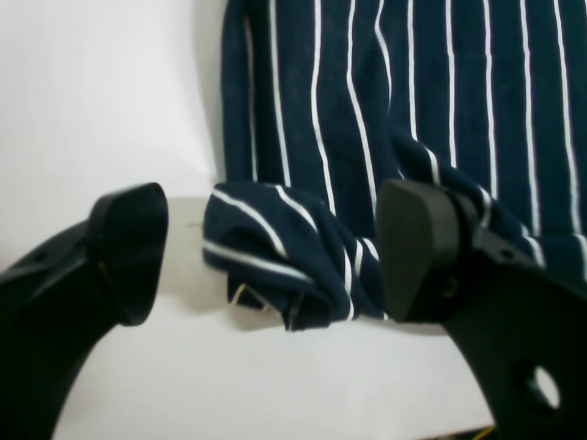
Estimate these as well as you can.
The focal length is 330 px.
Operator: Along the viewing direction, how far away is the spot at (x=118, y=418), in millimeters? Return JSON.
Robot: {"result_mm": 210}
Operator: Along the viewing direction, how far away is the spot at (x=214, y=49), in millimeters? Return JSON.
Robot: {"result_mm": 233}
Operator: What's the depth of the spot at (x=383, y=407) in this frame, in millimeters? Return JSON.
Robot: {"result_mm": 215}
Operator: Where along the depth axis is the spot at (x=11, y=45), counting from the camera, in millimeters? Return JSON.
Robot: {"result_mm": 230}
